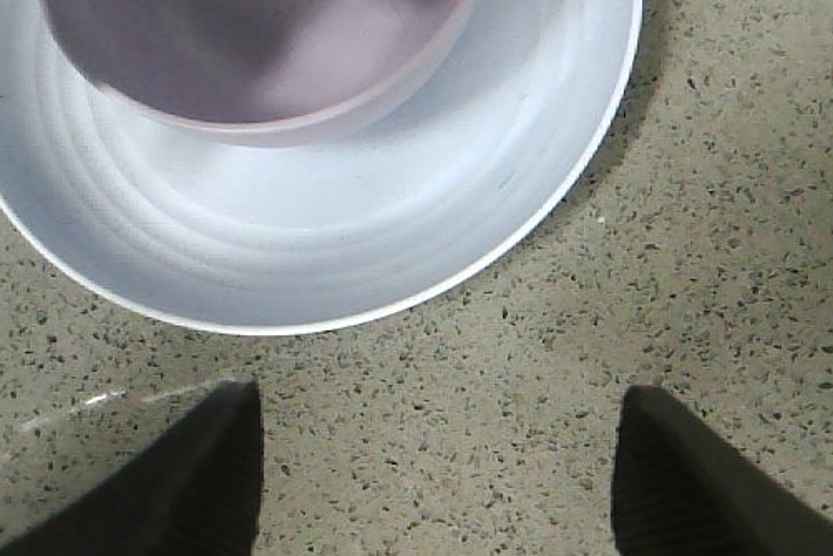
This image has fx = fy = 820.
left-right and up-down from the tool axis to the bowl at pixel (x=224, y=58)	71mm left / 28mm up
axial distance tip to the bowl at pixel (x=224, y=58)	178mm
